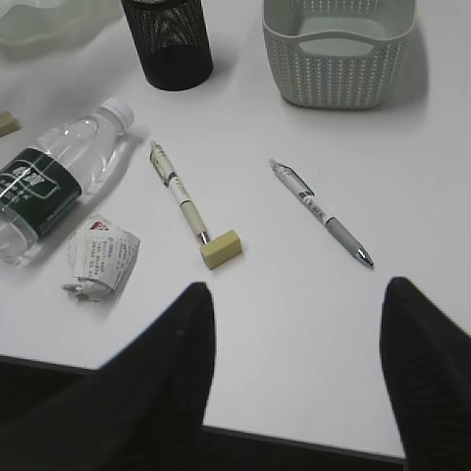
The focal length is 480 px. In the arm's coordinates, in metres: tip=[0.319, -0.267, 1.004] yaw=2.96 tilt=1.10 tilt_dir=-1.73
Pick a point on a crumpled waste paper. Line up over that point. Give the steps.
Crumpled waste paper: at (99, 256)
Going straight down, the gripper lands: below the picture
Offset right in the picture ≈ -0.155 m
Offset up in the picture ≈ 0.153 m
Picture right, in the arm's axes = (cos(yaw), sin(yaw)) = (cos(2.96), sin(2.96)) = (-0.984, 0.181)
Picture up, in the arm's axes = (-sin(yaw), cos(yaw)) = (-0.181, -0.984)
Move = offset right · picture right + offset up · picture up = -0.155 · (-0.984, 0.181) + 0.153 · (-0.181, -0.984) = (0.125, -0.179) m
New position = tip + move = (0.319, -0.267) + (0.125, -0.179) = (0.444, -0.446) m
Distance to move = √(0.125² + (-0.179)²) = 0.218 m
Lined up to begin with (within 0.02 m)? 0.218 ≥ 0.02, so no
